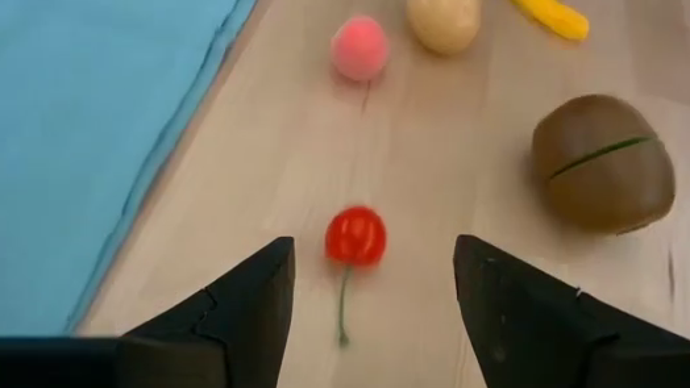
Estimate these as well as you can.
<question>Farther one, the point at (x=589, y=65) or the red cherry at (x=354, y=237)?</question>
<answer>I think the point at (x=589, y=65).</answer>
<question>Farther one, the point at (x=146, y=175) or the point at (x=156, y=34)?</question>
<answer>I think the point at (x=156, y=34).</answer>
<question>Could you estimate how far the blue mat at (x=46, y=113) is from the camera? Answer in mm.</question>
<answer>Maybe 188 millimetres.</answer>
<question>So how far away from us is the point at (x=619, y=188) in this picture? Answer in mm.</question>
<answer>Somewhere near 182 millimetres.</answer>
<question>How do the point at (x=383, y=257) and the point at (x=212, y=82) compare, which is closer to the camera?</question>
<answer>The point at (x=383, y=257) is closest.</answer>
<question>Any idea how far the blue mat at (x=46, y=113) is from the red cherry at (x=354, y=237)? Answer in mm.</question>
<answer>Close to 152 millimetres.</answer>
